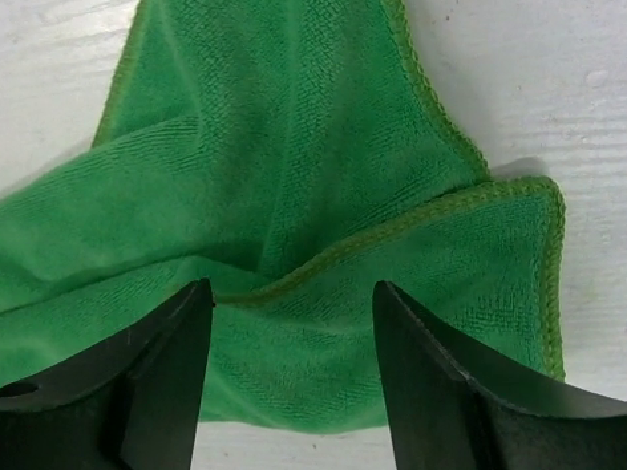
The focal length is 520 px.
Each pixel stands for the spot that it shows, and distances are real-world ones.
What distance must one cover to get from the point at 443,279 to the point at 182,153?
0.09m

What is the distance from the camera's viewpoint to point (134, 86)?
0.17m

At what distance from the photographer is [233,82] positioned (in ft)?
0.51

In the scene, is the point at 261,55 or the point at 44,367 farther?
the point at 44,367

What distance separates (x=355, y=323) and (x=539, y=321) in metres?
0.06

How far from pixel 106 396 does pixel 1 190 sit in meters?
0.17

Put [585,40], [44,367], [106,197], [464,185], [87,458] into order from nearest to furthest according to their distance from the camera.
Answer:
[87,458]
[585,40]
[464,185]
[106,197]
[44,367]

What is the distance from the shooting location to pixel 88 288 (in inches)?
7.78

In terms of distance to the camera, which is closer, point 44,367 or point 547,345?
point 547,345

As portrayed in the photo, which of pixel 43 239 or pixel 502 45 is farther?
pixel 43 239

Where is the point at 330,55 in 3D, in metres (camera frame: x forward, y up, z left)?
(0.144, 0.050, -0.005)

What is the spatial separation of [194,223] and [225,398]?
7.7cm

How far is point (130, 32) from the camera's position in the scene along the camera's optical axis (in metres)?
0.16

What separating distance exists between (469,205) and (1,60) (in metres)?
0.17

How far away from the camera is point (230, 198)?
171 mm

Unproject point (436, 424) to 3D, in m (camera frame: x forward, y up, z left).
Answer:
(0.082, -0.029, -0.019)

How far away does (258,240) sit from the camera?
0.18 m

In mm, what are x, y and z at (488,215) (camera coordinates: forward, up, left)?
(156, 6, -51)

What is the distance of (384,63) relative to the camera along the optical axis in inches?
5.75

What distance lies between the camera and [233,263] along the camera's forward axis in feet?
0.61

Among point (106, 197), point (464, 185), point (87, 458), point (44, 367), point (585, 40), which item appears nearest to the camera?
point (87, 458)

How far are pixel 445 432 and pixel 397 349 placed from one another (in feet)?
0.12

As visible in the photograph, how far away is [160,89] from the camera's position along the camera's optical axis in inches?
6.60
